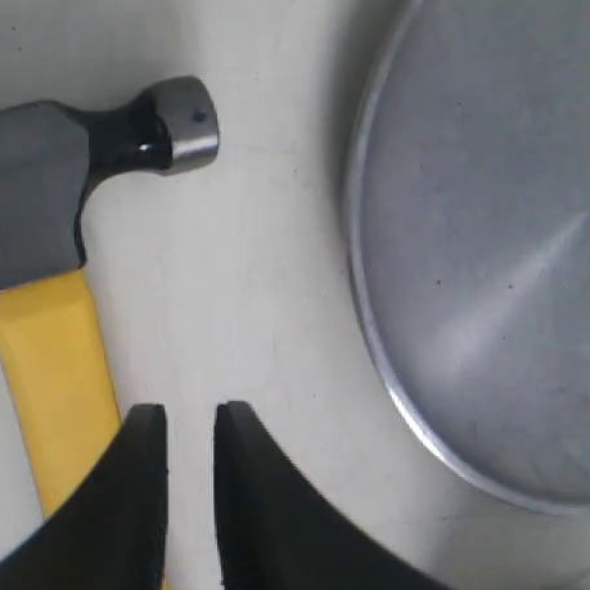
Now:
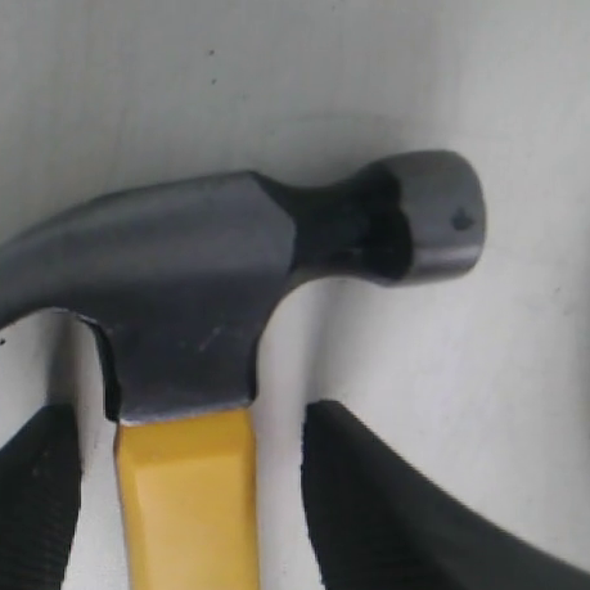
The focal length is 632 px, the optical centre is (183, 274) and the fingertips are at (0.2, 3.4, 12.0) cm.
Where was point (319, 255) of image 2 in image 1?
[110, 156]
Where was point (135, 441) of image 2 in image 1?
[0, 303]
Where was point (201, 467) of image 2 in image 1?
[54, 316]
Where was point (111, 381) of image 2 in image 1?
out of view
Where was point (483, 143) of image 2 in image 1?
[221, 73]
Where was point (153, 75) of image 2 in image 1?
out of view
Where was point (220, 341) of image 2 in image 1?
[49, 219]
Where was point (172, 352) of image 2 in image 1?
[16, 231]
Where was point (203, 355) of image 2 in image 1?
[39, 231]
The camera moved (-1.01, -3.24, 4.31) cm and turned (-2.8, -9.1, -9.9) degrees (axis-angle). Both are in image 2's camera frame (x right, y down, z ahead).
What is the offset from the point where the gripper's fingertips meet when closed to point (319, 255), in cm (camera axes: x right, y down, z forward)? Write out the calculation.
Same point in image 1: (110, 156)
Lens distortion: small
Corrected for the turn = (110, 156) rotated by (2.8, 9.1, 9.9) degrees = (234, 122)
Parallax in y = 122 - 255 = -133 px
Pixels from centre = 122 - 274 = -152 px
Depth = (focal length * move down - pixels from centre * move ahead) / parallax = (632 * (-3.24) - (-152) * 4.31) / (-133) = (-2047.68 - (-655.12)) / (-133) = -1392.56 / (-133) = 10.5 cm
Right of the camera = (x - centre x) * depth / focal length = (319 - 183) * 10.5 / 632 = 2.3 cm
Down from the camera = (y - centre y) * depth / focal length = (255 - 274) * 10.5 / 632 = -0.3 cm
Offset = (right, down, depth) - fingertips = (2.3, -0.3, 10.5) - (0.2, 3.4, 12.0) = (2.1, -3.7, -1.5) cm
Is that point where the fingertips would close? no
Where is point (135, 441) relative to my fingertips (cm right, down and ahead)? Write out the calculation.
Same point in image 1: (0, 303)
Lens distortion: small
Corrected for the turn = (0, 303) rotated by (2.8, 9.1, 9.9) degrees = (105, 249)
Parallax in y = 249 - 441 = -192 px
Pixels from centre = 249 - 274 = -25 px
Depth = (focal length * move down - pixels from centre * move ahead) / parallax = (632 * (-3.24) - (-25) * 4.31) / (-192) = (-2047.68 - (-107.75)) / (-192) = -1939.93 / (-192) = 10.1 cm
Right of the camera = (x - centre x) * depth / focal length = (135 - 183) * 10.1 / 632 = -0.8 cm
Down from the camera = (y - centre y) * depth / focal length = (441 - 274) * 10.1 / 632 = 2.7 cm
Offset = (right, down, depth) - fingertips = (-0.8, 2.7, 10.1) - (0.2, 3.4, 12.0) = (-1.0, -0.7, -1.9) cm
Is that point where the fingertips would close? maybe
